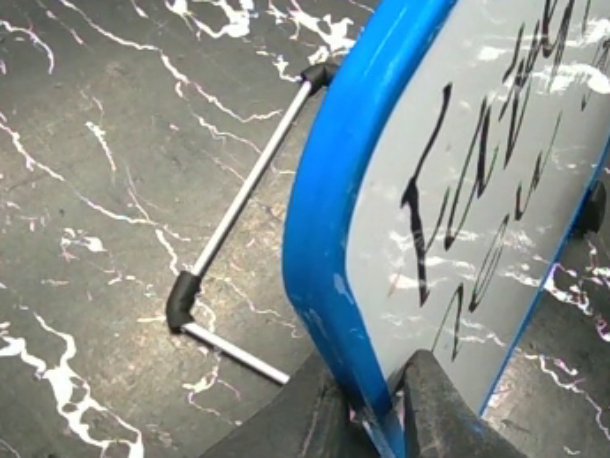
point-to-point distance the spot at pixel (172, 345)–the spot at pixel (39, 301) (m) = 0.061
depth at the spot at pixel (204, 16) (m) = 0.403
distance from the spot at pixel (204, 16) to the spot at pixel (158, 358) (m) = 0.175
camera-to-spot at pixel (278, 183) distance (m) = 0.383
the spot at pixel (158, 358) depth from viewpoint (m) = 0.351
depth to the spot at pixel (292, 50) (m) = 0.404
